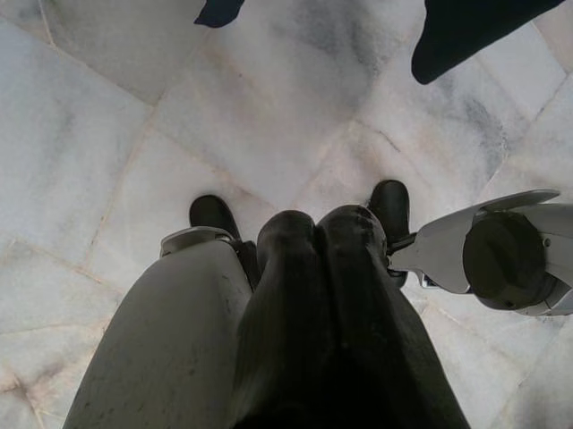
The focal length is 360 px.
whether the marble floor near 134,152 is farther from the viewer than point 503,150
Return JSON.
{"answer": false}
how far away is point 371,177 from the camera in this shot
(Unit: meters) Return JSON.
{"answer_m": 0.630}
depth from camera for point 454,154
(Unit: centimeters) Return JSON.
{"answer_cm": 64.5}
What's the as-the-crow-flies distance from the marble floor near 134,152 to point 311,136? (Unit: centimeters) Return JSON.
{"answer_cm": 28.6}
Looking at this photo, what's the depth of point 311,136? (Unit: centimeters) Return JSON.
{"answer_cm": 60.7}
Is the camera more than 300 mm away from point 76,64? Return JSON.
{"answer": true}
